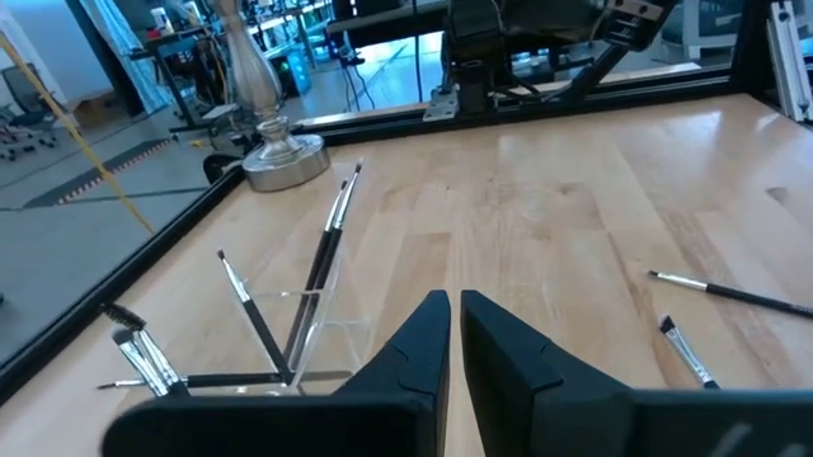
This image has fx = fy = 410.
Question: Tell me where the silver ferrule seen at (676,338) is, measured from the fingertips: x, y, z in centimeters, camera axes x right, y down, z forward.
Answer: (16.8, 5.0, 16.3)

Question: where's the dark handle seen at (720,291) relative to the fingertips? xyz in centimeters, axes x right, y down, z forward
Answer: (21.5, 2.2, 18.5)

